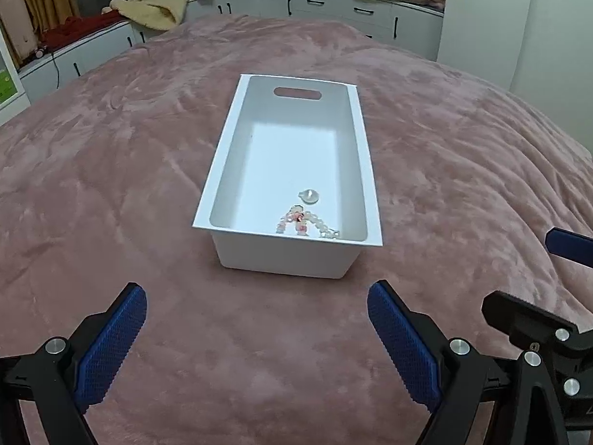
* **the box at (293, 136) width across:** 183 mm.
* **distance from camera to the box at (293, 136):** 501 mm.
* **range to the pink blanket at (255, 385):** 268 mm.
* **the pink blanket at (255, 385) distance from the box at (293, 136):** 390 mm.
